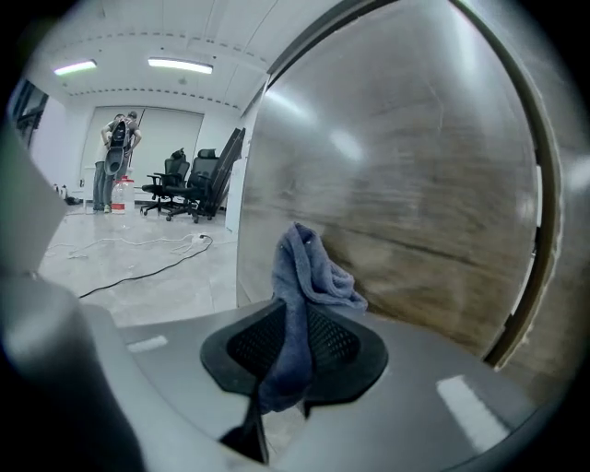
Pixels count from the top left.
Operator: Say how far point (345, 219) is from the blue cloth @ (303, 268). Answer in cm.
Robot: 4.6 cm
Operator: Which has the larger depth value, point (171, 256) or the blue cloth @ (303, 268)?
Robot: point (171, 256)
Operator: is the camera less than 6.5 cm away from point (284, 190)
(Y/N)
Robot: N
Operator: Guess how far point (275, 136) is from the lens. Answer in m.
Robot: 0.172 m
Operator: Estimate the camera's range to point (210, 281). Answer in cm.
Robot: 55.8 cm
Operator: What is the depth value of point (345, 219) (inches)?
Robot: 3.5 in
